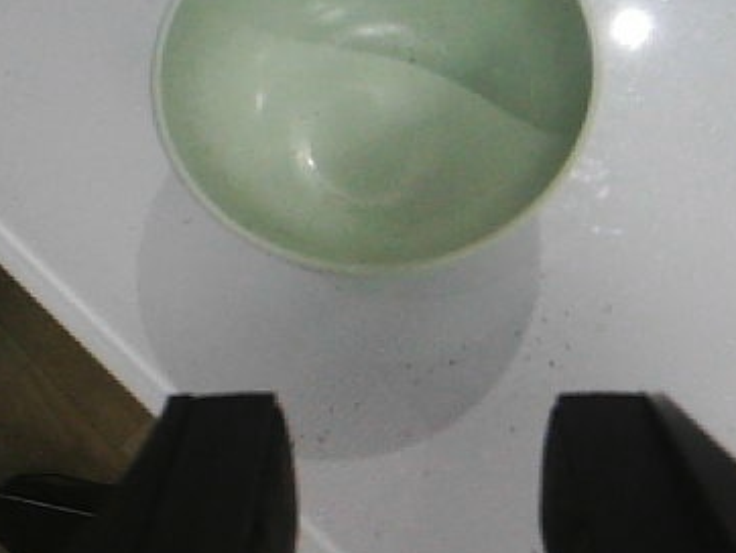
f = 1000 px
I'm wondering how far the surface at [602, 383] is from the surface at [297, 338]. [cm] Round it. Don't use digits.
Ten centimetres.

The surface at [657, 206] is how far from the surface at [204, 547] (cm)? Round it. Don't use digits.
Twenty-eight centimetres.

Does the camera see the surface at [204, 547] at a greater distance than the surface at [619, 53]?
No.

Tell me the distance between the surface at [450, 318] and the surface at [539, 80]. [cm] Round it. Don't use digits.
Eight centimetres.

